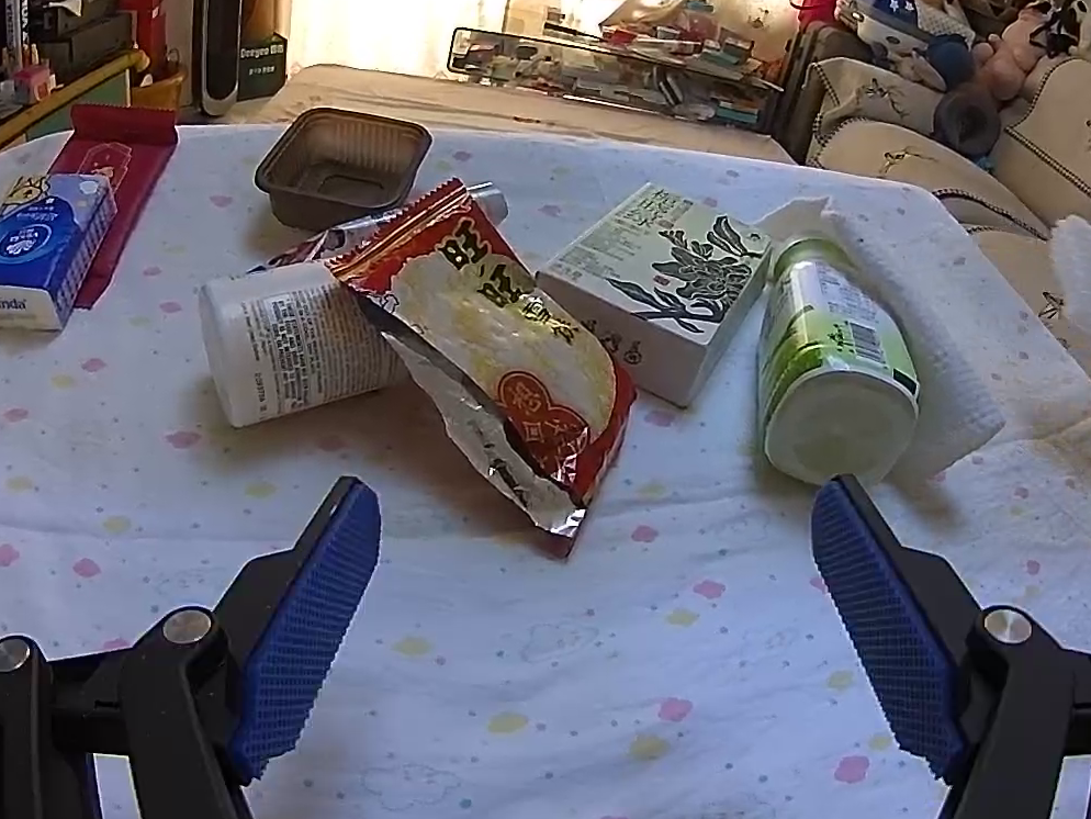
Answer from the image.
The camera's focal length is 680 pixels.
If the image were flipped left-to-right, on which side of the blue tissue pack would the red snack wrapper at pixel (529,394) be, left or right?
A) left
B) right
A) left
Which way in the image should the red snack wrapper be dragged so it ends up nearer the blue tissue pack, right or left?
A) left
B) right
A) left
